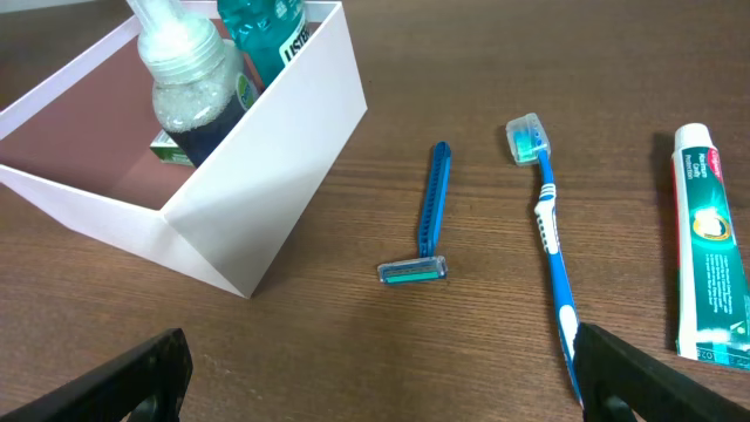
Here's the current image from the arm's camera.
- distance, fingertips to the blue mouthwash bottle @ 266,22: 198 millimetres.
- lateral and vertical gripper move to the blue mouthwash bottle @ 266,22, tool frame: 62 millimetres to the left and 79 millimetres up.
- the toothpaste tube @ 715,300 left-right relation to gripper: Right.
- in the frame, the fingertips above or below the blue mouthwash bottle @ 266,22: Below.
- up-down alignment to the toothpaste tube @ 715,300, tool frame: 39 millimetres down.
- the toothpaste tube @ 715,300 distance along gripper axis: 70 millimetres.
